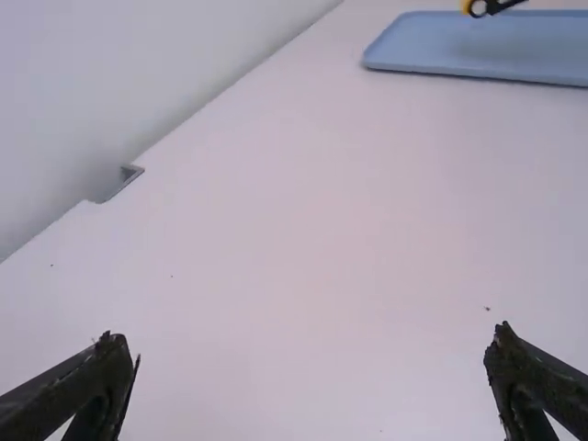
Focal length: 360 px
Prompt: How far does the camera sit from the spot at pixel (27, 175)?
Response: 0.351 m.

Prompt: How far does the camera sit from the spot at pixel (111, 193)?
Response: 0.391 m.

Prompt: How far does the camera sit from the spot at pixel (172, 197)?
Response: 0.372 m.

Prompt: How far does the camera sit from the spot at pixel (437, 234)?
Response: 0.298 m.

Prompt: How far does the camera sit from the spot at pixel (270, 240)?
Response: 0.314 m.

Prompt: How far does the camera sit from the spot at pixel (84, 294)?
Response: 0.292 m.

